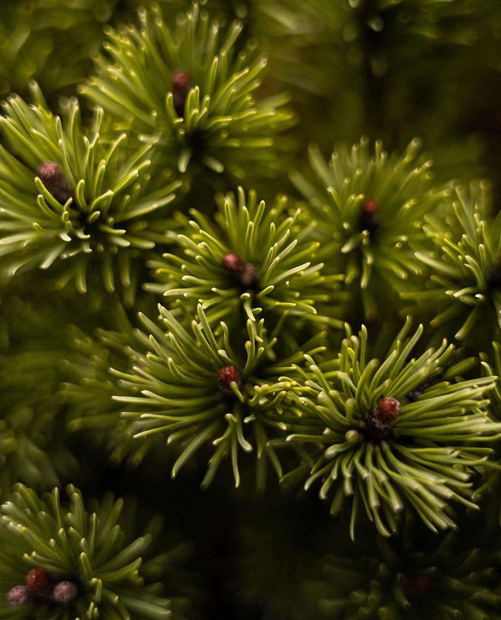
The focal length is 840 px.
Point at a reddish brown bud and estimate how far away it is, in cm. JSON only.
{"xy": [180, 90], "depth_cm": 18.0}
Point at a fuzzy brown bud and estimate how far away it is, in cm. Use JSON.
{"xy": [382, 418], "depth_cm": 15.9}
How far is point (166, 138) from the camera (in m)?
0.181
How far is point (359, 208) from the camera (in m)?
0.180
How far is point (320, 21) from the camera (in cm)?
20.0
